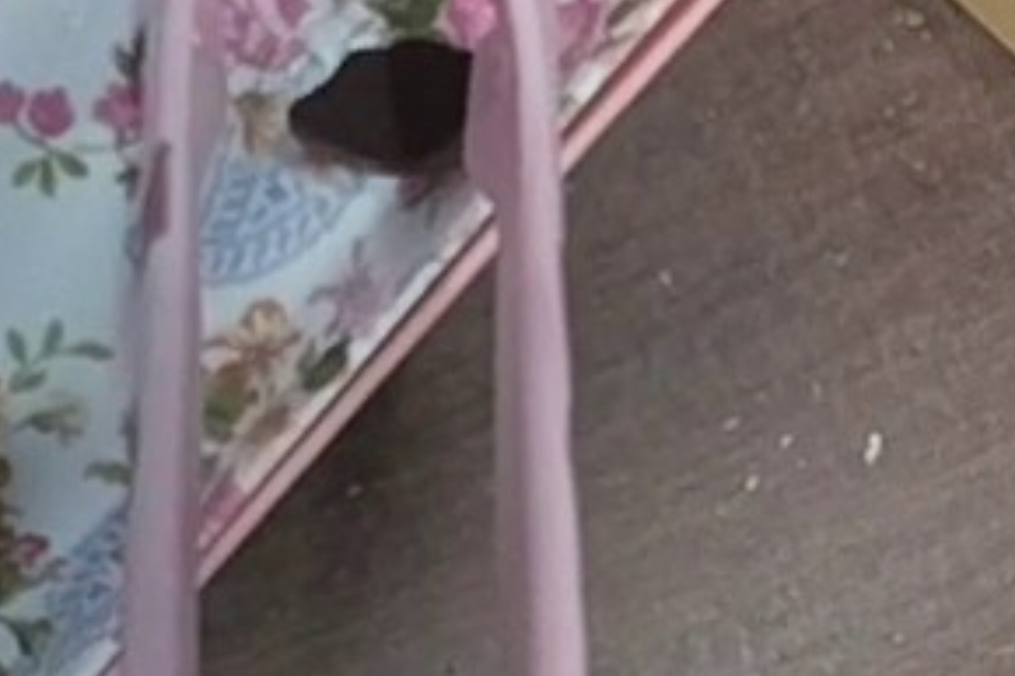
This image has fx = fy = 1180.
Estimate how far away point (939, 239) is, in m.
0.18
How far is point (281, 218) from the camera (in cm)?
17.0
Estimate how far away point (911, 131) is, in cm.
18.1
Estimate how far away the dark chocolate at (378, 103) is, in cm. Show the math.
Actual size: about 1.7 cm
Edges: (369, 168), (386, 47)
Apparent size = sqrt((386 - 369)^2 + (168 - 47)^2) = 122 px
Depth = focal length * actual size / apparent size = 1180 * 1.7 / 122 = 16.4 cm
